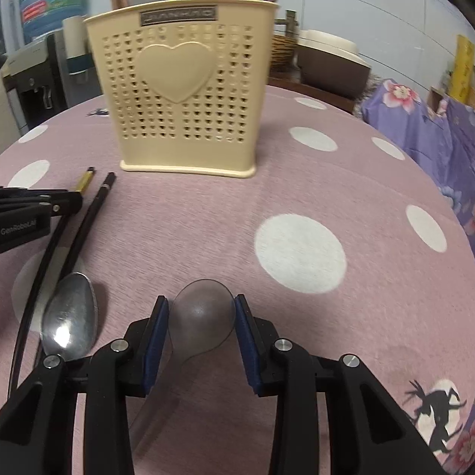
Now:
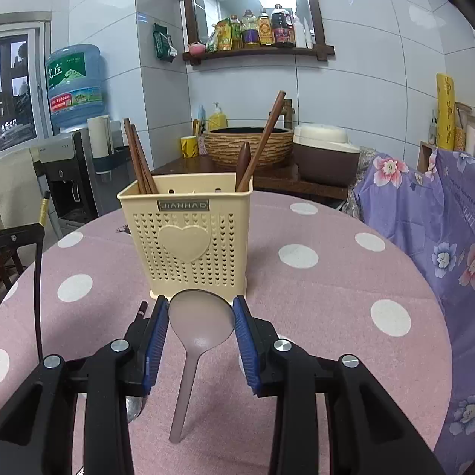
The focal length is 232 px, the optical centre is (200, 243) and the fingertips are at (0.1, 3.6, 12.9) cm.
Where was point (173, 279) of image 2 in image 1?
[153, 134]
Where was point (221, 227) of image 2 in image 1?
[232, 45]
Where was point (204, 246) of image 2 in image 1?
[204, 74]
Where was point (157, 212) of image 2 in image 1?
[138, 29]
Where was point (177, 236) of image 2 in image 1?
[164, 60]
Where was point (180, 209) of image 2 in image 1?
[174, 20]
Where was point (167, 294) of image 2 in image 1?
[144, 161]
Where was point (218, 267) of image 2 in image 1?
[222, 110]
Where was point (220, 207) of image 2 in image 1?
[233, 15]
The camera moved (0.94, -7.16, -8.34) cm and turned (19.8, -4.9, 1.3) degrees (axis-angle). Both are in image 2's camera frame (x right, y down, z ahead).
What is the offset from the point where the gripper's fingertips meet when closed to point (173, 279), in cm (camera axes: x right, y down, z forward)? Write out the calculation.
In image 1: (153, 134)
Lens distortion: too large to triangulate
Estimated depth ≈ 29.2 cm
Right of the camera = (x − centre x) × depth ÷ focal length = (173 − 200) × 29.2 ÷ 232 = -3.4 cm
Down from the camera = (y − centre y) × depth ÷ focal length = (279 − 243) × 29.2 ÷ 232 = 4.5 cm
From the fingertips = (right, down, depth) − fingertips = (-3.4, 4.5, 29.2) − (0.1, 3.6, 12.9) = (-3.5, 0.9, 16.3) cm
Would the fingertips close on that exact spot? no
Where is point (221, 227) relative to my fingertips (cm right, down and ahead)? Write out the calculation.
In image 1: (232, 45)
Lens distortion: too large to triangulate
Estimated depth ≈ 23.2 cm
Right of the camera = (x − centre x) × depth ÷ focal length = (221 − 200) × 23.2 ÷ 232 = 2.1 cm
Down from the camera = (y − centre y) × depth ÷ focal length = (227 − 243) × 23.2 ÷ 232 = -1.6 cm
From the fingertips = (right, down, depth) − fingertips = (2.1, -1.6, 23.2) − (0.1, 3.6, 12.9) = (2.0, -5.2, 10.3) cm
Would the fingertips close on that exact spot? no
